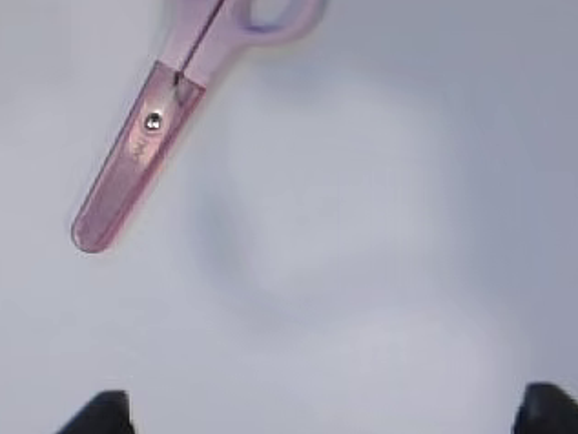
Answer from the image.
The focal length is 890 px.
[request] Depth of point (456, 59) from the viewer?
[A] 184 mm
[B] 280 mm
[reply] [B] 280 mm
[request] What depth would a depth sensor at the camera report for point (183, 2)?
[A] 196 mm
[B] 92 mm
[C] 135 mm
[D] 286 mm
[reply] [D] 286 mm
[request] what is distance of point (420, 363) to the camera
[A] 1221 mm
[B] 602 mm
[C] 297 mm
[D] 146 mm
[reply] [C] 297 mm
